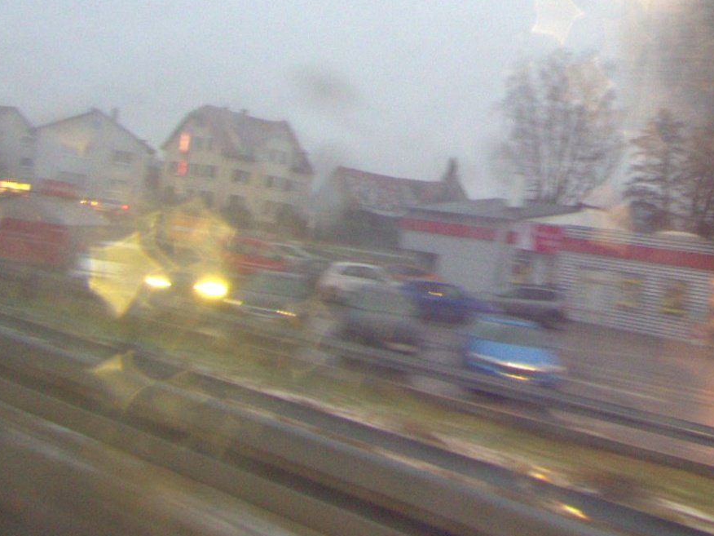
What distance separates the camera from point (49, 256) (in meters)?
26.4

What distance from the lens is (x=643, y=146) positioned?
5441mm

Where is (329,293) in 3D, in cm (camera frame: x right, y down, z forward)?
(-93, 92, 3214)

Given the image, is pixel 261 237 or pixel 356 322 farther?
pixel 261 237

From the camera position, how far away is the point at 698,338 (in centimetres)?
3482

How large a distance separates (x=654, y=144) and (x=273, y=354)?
13417mm

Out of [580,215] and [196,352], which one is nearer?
[196,352]

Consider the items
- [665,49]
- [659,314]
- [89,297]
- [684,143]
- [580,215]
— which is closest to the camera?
[684,143]

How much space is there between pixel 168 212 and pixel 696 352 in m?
33.3

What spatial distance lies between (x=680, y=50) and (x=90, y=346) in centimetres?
1548

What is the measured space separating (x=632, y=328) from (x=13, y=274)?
84.7ft

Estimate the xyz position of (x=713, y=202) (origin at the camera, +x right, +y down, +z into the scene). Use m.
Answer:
(2.30, -0.40, 4.89)

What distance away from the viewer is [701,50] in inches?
197

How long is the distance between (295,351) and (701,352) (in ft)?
77.8

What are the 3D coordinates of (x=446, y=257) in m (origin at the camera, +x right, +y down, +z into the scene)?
(5.36, -0.62, 47.78)

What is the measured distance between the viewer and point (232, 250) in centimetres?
3720

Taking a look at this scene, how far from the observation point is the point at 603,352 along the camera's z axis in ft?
46.4

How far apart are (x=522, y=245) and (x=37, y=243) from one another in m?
25.7

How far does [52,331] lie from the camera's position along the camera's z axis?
19128 mm

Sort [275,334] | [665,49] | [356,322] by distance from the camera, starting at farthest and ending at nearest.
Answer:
1. [275,334]
2. [356,322]
3. [665,49]

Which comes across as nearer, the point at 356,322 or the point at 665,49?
the point at 665,49

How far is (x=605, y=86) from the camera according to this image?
5.60 metres

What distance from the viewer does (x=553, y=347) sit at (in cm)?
1720
